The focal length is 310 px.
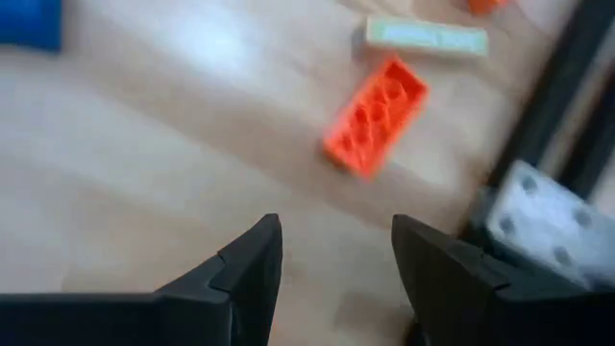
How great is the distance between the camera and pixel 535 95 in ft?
0.721

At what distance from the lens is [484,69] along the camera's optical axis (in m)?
0.214

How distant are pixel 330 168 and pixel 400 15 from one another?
106 millimetres

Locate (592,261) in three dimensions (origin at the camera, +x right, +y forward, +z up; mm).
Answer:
(203, 224, -64)

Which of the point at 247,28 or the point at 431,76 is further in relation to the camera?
the point at 431,76

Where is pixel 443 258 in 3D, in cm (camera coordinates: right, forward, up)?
(3.2, 7.7, -2.1)

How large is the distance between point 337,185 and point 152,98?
12.0 centimetres

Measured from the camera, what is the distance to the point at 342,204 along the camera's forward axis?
8.03 inches

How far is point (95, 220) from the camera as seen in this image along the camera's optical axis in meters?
0.173

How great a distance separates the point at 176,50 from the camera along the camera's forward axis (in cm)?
17.1

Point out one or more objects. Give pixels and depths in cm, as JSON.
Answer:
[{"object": "orange block", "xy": [377, 115], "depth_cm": 18.4}, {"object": "tan bar", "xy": [425, 37], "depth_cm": 18.7}]

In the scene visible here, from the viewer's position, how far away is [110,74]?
0.166 meters

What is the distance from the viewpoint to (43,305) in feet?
0.118

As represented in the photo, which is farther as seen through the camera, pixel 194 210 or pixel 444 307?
pixel 194 210

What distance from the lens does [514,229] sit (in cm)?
20.7

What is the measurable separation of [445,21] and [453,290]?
0.623ft

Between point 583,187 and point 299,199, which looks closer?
point 299,199

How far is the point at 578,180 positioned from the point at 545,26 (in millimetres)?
113
